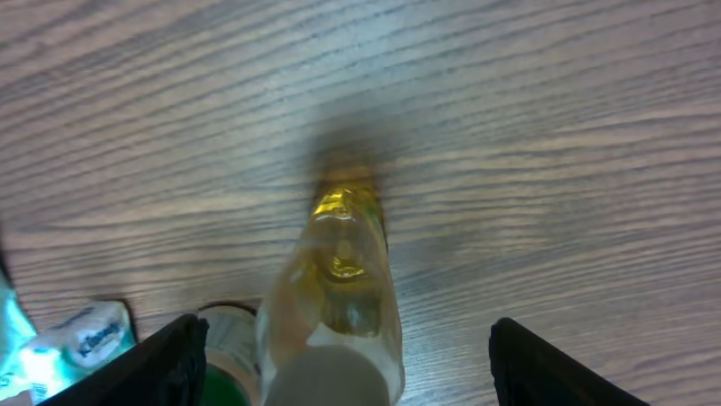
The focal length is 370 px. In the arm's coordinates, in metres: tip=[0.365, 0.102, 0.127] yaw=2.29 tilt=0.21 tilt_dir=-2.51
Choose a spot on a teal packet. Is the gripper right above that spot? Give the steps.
Teal packet: at (73, 349)
Where the gripper would land: (354, 210)
Offset right in the image ≈ -0.152 m
Offset up in the image ≈ -0.066 m
Image right, in the arm's axes = (cos(yaw), sin(yaw)) = (cos(2.29), sin(2.29)) = (-0.659, 0.752)
Image up, in the arm's axes = (-sin(yaw), cos(yaw)) = (-0.752, -0.659)
Move = offset right × image right + offset up × image up = -0.152 × (-0.659, 0.752) + (-0.066) × (-0.752, -0.659) = (0.150, -0.071) m
Goal = tip + move = (0.365, 0.102) + (0.150, -0.071) = (0.515, 0.031) m
Length of the move = √(0.150² + (-0.071)²) = 0.166 m
Lined up (within 0.02 m)? 0.166 ≥ 0.02, so no
